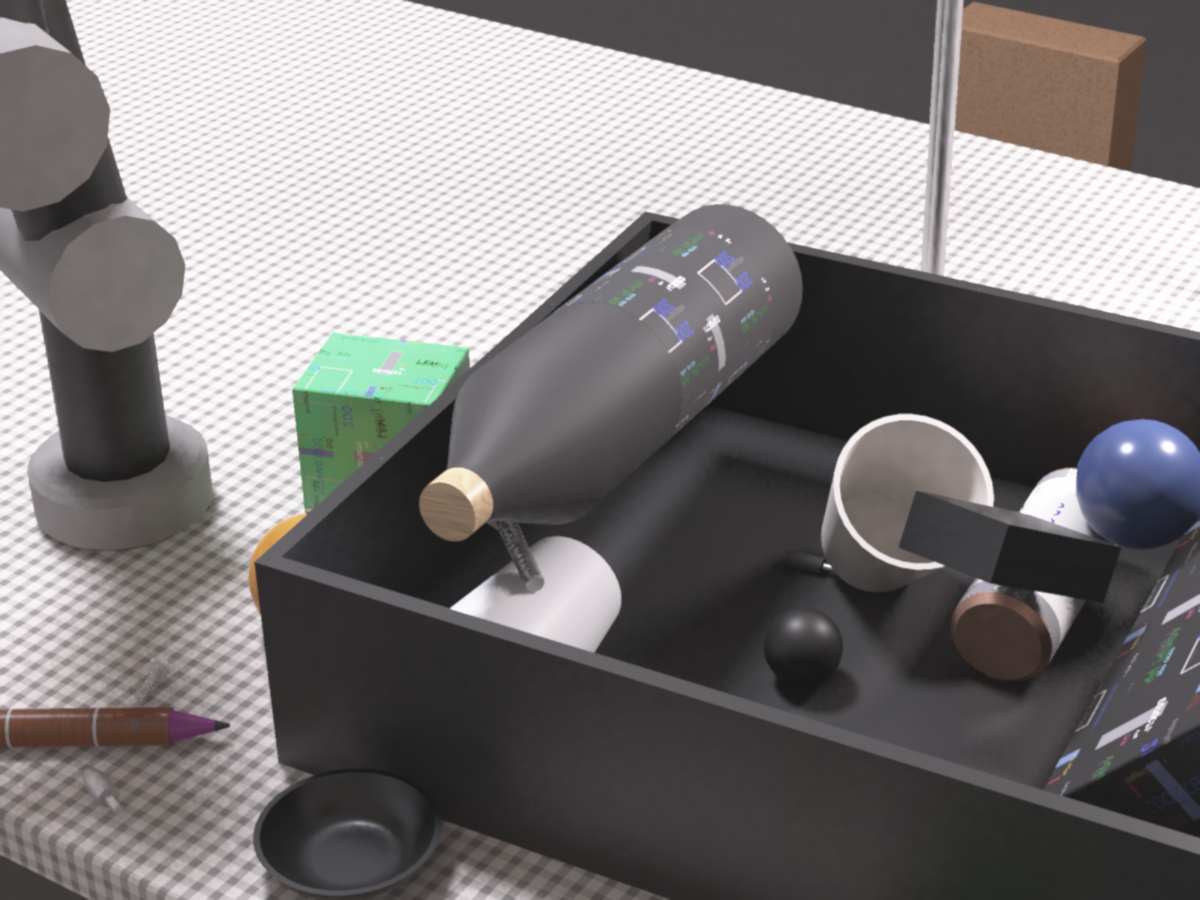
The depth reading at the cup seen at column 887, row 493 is 1.25 m.
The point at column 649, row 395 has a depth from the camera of 1.14 m.
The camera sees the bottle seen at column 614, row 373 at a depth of 1.12 m.
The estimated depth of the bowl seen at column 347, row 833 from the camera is 1.08 m.
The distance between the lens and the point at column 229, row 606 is 1.24 m.
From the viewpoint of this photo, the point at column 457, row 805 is 1.08 m away.
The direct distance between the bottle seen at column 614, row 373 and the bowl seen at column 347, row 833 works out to 0.25 m.
